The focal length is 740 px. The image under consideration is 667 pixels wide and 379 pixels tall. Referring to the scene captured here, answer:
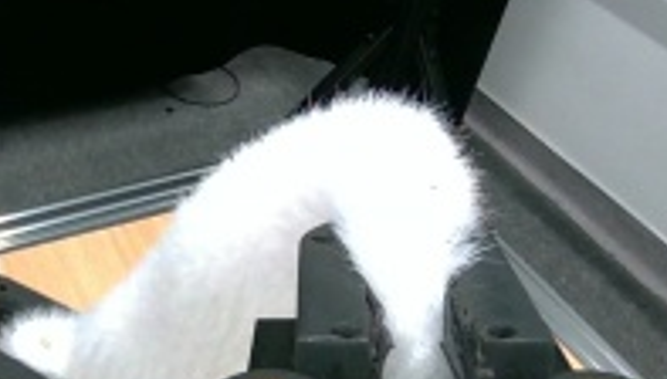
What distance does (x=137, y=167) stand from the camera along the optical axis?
158.9 cm

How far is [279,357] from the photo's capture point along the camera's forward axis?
0.283 feet

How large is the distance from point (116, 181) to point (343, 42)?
2.281 feet

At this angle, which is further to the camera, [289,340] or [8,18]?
[8,18]

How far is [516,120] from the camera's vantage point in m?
1.78

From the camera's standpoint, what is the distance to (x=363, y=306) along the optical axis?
0.09m

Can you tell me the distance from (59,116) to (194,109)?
1.015ft

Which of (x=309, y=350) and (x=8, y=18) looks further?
(x=8, y=18)

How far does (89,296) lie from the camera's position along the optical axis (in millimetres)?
491

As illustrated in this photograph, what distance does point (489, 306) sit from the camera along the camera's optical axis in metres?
0.09

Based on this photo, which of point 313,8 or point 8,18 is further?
point 313,8

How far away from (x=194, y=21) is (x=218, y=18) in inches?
2.21

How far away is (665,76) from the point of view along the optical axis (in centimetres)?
142.8

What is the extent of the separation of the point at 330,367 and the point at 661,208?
1570 mm

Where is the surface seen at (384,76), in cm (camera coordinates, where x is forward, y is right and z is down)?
(159.5, 10.8, -24.1)

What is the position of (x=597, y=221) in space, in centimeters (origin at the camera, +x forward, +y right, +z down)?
(162.2, 58.2, 7.3)

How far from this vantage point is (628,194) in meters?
1.56

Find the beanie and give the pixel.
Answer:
(360, 191)
